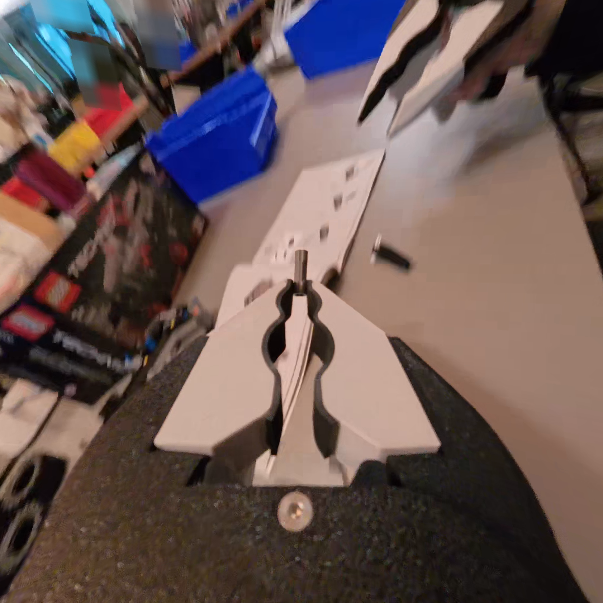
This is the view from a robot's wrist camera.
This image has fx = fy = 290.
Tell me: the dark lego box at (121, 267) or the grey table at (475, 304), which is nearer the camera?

grey table

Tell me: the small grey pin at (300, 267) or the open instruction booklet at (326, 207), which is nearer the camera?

small grey pin

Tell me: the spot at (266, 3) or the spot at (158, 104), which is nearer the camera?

spot at (266, 3)

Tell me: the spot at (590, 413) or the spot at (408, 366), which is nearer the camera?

spot at (408, 366)

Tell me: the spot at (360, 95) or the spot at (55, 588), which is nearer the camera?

spot at (55, 588)

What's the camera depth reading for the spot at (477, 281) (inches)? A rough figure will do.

9

